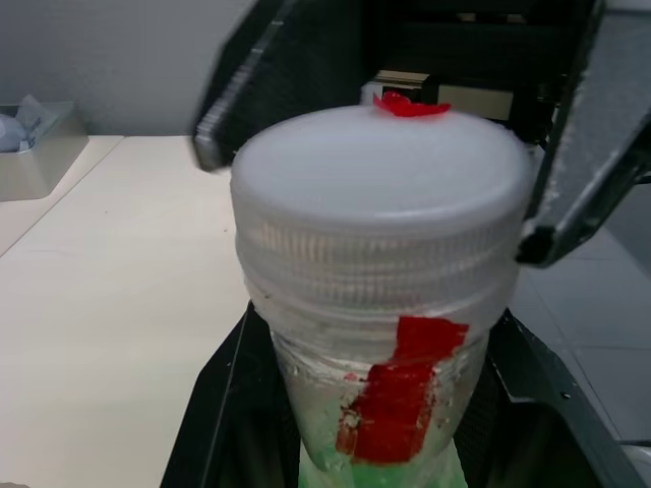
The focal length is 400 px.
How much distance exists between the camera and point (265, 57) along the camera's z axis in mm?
60

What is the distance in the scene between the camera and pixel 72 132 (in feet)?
1.70

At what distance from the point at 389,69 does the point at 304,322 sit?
0.257ft

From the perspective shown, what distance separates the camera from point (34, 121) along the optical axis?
1.688 ft

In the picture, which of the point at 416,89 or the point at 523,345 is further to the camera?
the point at 416,89

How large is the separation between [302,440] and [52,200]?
18.28 inches

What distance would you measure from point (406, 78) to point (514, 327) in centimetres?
7.0

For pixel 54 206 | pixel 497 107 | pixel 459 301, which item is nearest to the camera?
pixel 459 301

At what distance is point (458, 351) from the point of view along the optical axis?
5.4 cm

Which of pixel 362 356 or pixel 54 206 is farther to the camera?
pixel 54 206

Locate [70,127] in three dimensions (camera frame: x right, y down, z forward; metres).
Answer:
(-0.332, -0.152, 0.516)

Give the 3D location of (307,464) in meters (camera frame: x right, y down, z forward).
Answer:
(-0.003, 0.037, 0.068)

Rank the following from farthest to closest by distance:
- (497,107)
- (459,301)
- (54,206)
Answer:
(54,206), (497,107), (459,301)

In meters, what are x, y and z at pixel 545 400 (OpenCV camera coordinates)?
(0.031, 0.022, 0.056)

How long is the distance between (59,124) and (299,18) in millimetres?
541

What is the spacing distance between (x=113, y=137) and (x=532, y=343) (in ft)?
2.09

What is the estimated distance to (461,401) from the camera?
0.06 m

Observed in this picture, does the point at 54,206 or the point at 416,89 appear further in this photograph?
the point at 54,206

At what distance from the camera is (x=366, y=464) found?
0.197ft

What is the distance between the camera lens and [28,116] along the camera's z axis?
514 millimetres

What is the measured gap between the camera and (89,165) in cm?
49.8

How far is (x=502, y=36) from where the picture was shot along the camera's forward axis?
0.288 ft
